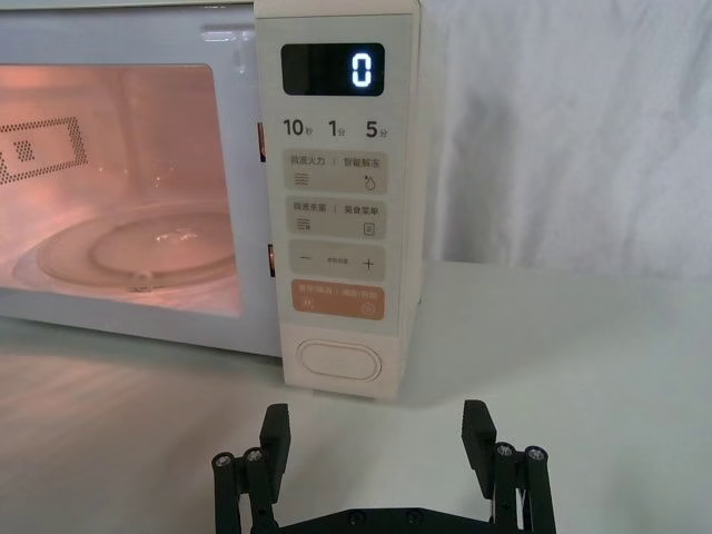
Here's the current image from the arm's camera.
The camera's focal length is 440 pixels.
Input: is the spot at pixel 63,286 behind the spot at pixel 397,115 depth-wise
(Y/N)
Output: Y.
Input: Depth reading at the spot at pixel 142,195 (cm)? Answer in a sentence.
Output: The camera sees the spot at pixel 142,195 at a depth of 57.9 centimeters.
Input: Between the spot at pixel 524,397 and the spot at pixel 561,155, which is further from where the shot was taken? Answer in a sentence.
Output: Of the spot at pixel 561,155 and the spot at pixel 524,397, the more remote from the camera is the spot at pixel 561,155.
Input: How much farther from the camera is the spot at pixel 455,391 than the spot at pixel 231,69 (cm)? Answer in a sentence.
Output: The extra depth of the spot at pixel 455,391 over the spot at pixel 231,69 is 10.0 centimeters.
